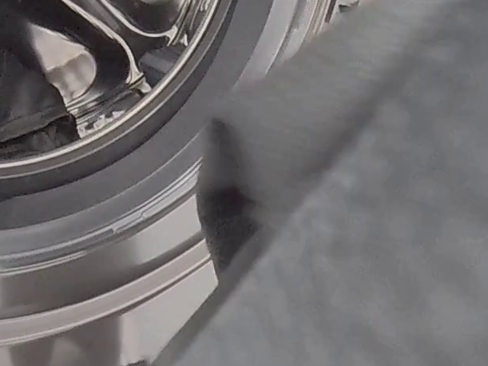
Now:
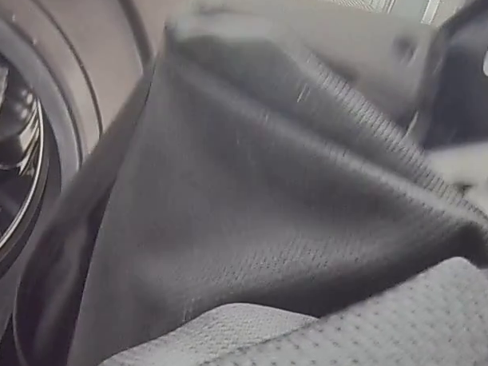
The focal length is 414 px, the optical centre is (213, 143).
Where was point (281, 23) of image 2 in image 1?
out of view
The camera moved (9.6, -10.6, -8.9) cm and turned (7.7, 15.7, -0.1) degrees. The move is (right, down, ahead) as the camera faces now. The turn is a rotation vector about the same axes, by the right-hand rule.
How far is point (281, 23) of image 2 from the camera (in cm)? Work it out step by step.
Same point in image 1: out of view, so can't triangulate
Depth by eye ≈ 11.3 cm
